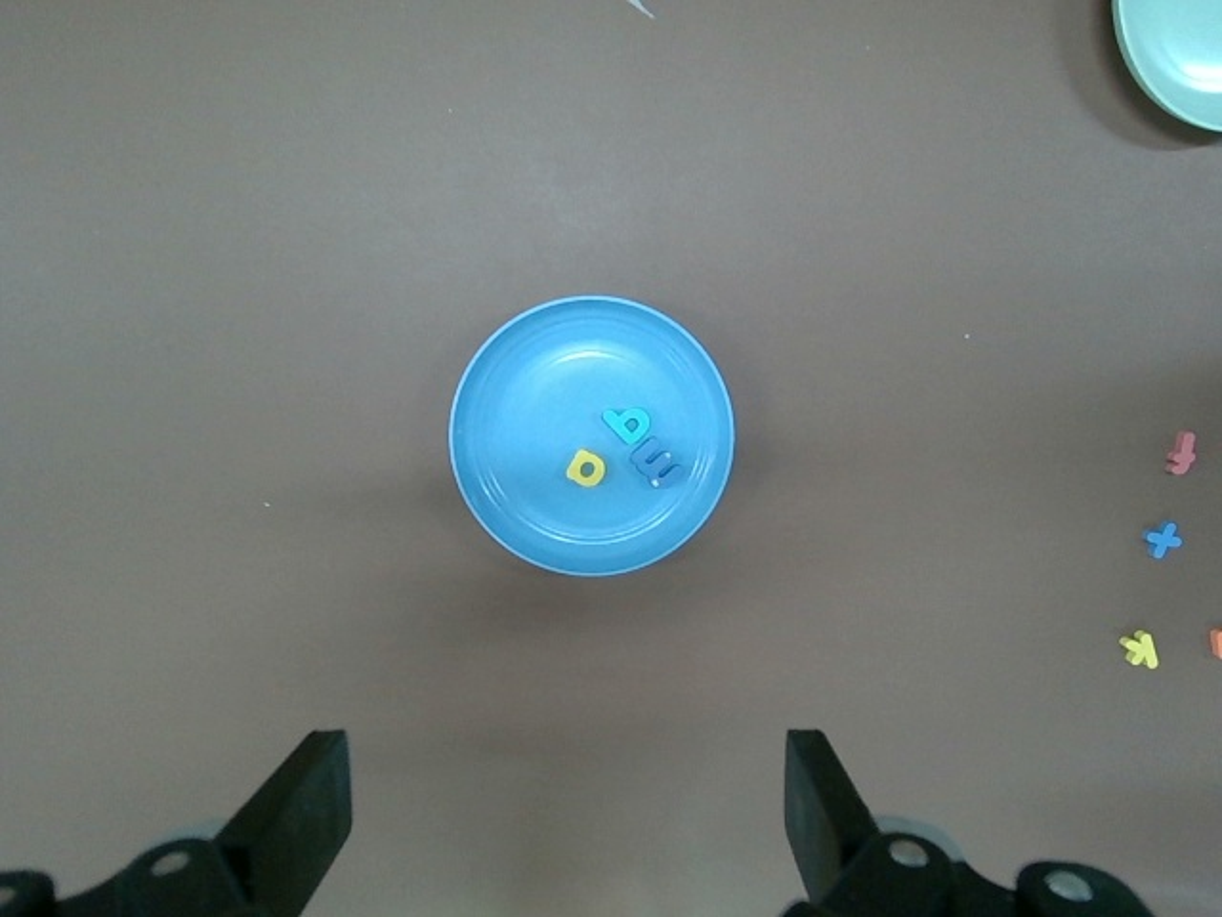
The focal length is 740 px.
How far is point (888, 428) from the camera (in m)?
0.554
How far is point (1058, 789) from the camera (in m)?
0.627
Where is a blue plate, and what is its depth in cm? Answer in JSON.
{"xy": [592, 419], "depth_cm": 53.3}
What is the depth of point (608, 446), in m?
0.537
